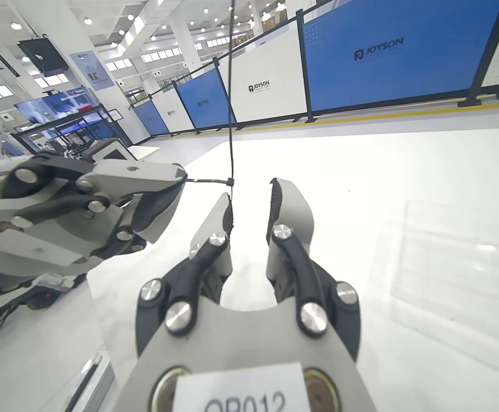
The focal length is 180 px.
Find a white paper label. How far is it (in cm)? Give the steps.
Pixel: (276, 388)
Edge pixels: (176, 387), (305, 387)
Size in the image = 305 - 176 = 129 px
True size ≈ 3.3 cm
Depth = focal length * true size / size in the image = 180 * 3.3 / 129 = 4.6 cm
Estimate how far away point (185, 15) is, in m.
4.744
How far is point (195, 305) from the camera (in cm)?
6.2
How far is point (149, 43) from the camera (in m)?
4.837
